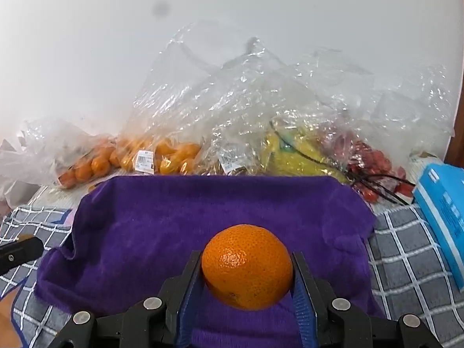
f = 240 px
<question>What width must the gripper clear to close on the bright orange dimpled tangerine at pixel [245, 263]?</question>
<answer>around 3.8cm</answer>
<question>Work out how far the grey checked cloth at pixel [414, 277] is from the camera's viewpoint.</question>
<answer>around 20.1cm</answer>
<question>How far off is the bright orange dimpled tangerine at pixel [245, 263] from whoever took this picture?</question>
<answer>around 9.5cm</answer>
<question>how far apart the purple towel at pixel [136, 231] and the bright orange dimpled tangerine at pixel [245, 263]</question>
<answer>around 24.6cm</answer>
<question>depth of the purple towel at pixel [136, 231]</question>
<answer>around 29.3cm</answer>
